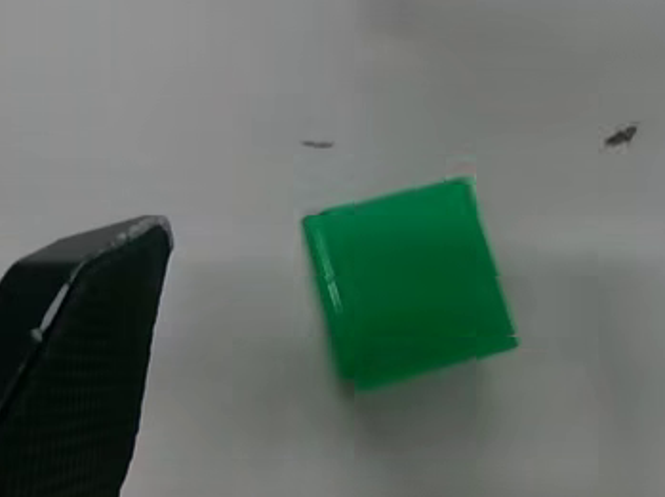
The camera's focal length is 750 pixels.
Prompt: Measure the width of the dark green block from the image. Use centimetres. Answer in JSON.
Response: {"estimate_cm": 2.7}

